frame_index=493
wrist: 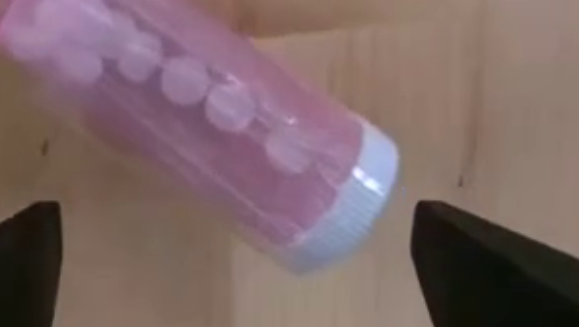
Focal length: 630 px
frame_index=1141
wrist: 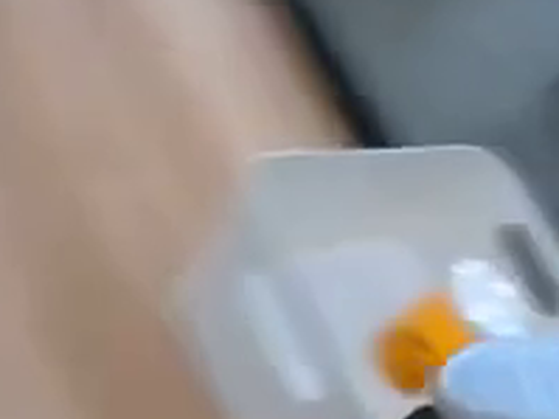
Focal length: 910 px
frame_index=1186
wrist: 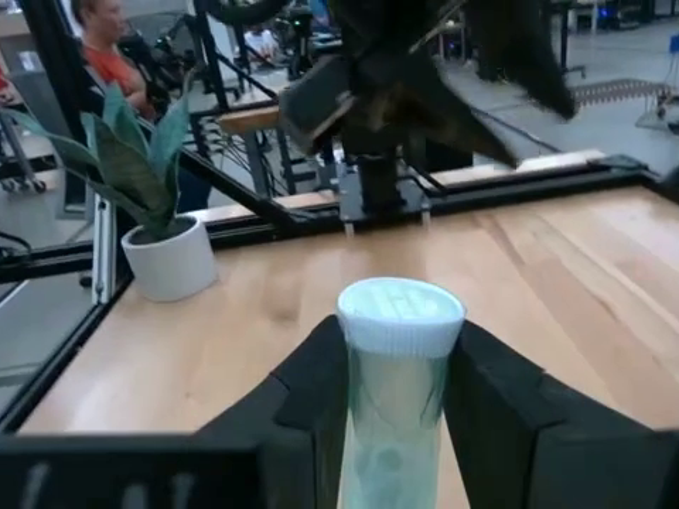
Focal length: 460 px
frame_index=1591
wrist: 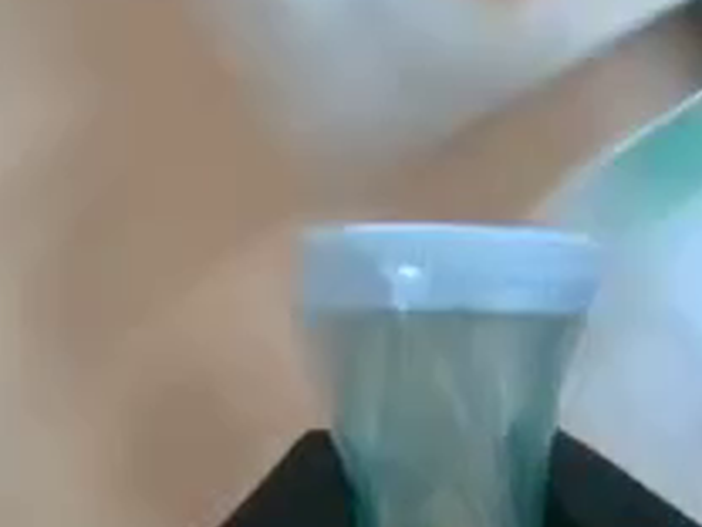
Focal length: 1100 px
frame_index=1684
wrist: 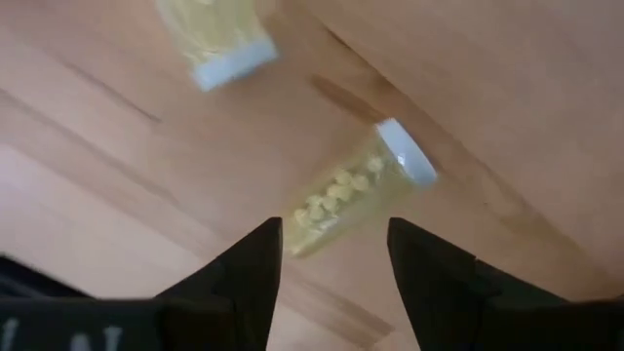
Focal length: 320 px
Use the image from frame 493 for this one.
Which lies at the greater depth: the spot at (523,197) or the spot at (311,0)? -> The spot at (523,197) is farther.
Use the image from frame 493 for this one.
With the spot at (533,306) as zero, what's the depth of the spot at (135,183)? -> Around 3.4 cm deeper.
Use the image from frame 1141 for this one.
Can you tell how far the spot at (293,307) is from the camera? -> 38.3 cm, roughly.
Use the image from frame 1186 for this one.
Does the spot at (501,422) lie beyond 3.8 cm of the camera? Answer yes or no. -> Yes.
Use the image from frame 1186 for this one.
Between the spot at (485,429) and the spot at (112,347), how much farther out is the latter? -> It's 41.2 cm deeper.
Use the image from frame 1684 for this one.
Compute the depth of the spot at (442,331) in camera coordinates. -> About 7.2 cm.
